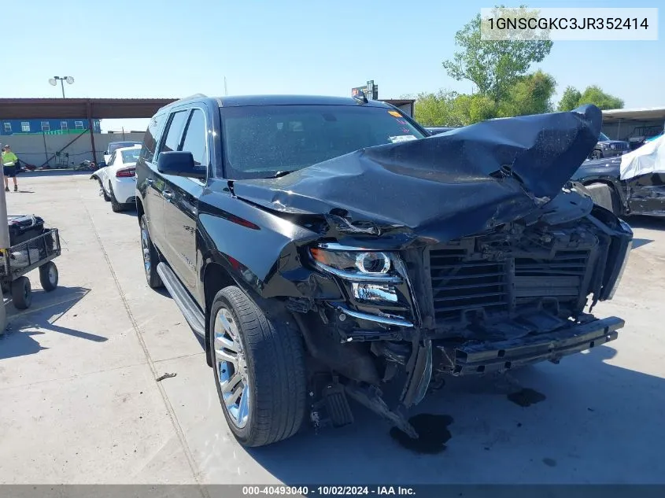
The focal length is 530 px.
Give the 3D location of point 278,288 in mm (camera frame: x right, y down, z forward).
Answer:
(-260, 189, 2518)

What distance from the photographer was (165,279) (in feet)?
16.0

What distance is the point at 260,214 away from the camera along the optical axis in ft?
8.98

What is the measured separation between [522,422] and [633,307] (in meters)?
2.76

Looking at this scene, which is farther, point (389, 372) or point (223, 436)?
point (223, 436)

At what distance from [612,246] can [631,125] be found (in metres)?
39.4

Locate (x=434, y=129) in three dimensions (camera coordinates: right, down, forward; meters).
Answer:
(1.95, -2.30, 10.11)

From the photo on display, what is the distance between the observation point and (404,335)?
94.3 inches

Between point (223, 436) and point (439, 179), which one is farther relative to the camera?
point (223, 436)

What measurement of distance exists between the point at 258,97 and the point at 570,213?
247 cm

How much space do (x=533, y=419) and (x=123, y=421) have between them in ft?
8.59

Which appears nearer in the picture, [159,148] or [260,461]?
[260,461]

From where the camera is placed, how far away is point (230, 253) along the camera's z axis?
286 centimetres

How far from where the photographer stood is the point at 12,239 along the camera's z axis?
5719 mm

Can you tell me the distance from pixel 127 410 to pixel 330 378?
5.05 feet

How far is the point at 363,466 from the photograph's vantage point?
2891mm

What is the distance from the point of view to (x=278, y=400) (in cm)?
268

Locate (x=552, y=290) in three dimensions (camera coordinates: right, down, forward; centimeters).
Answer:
(127, 24, 304)

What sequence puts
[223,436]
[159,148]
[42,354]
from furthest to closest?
[159,148] → [42,354] → [223,436]

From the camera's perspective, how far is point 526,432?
3180 millimetres

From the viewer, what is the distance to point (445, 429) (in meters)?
3.21

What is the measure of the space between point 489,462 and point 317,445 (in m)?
0.98

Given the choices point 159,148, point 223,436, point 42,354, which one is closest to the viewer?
point 223,436
